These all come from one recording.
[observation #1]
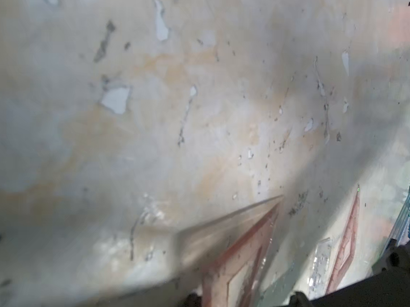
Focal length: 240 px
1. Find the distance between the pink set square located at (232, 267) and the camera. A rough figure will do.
I'd say 11 cm.
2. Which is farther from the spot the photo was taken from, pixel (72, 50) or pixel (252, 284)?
Pixel (252, 284) is farther.
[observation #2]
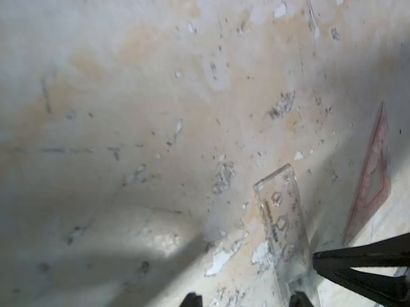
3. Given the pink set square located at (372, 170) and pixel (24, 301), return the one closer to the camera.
Looks like pixel (24, 301).
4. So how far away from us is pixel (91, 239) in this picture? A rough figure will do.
10 cm or so.
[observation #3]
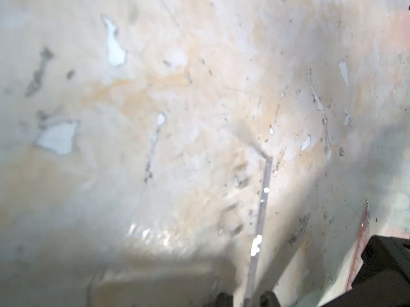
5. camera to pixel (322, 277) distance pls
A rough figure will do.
Roughly 15 cm from the viewpoint.
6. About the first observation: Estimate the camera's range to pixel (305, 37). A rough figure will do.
Estimated at 12 cm.
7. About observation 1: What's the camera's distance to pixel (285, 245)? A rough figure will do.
About 14 cm from the camera.
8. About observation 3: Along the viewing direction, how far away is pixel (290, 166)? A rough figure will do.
Roughly 12 cm.
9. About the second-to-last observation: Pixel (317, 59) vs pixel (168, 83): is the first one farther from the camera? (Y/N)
Y
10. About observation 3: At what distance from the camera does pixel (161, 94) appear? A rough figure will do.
Estimated at 7 cm.
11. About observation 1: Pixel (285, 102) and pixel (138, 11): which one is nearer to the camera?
Going with pixel (138, 11).
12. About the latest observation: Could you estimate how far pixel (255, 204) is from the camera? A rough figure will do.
It's roughly 10 cm from the lens.
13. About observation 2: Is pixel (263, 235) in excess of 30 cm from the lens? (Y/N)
N
